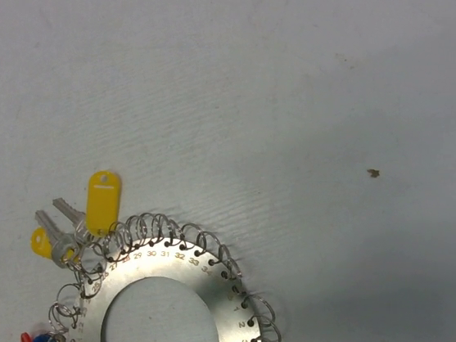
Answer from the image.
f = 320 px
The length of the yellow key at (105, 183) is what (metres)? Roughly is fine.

~0.05 metres

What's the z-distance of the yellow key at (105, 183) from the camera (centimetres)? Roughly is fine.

~23 centimetres

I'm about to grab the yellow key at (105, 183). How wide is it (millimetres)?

~24 millimetres

